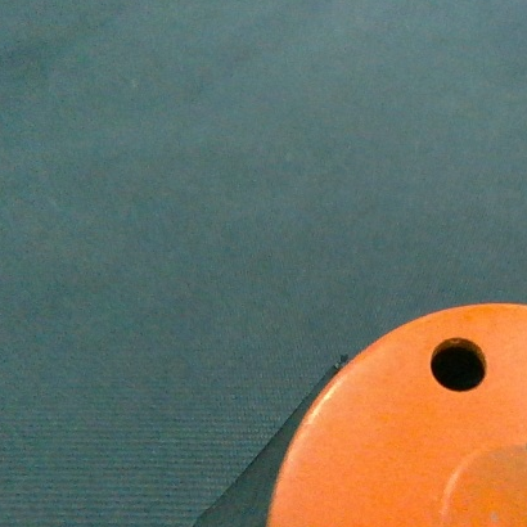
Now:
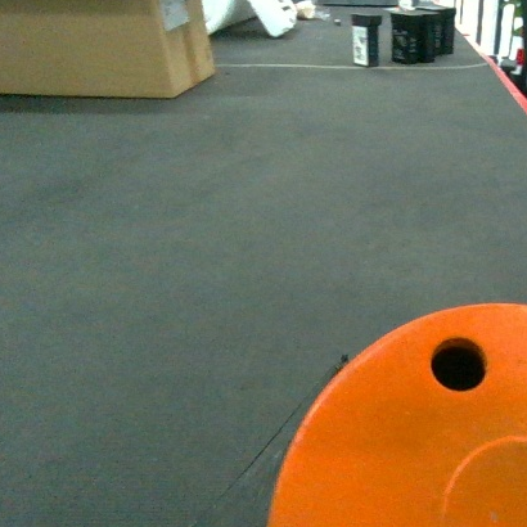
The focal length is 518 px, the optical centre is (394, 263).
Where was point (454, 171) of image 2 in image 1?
out of view
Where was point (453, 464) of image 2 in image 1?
moved
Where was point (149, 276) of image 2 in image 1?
[169, 214]
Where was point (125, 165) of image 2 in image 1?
[114, 17]
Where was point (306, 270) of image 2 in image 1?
[439, 195]
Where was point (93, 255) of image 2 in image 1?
[73, 173]
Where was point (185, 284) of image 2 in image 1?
[233, 229]
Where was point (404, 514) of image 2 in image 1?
moved
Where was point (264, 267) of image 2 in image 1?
[363, 191]
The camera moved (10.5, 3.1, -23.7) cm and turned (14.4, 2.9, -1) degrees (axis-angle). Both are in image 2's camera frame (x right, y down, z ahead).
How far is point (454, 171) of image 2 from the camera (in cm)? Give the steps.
Same point in image 1: out of view, so can't triangulate
Depth by eye ≈ 80.6 cm
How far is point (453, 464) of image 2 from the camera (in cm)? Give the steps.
Same point in image 1: it moved, so can't triangulate
Depth by eye ≈ 7.1 cm
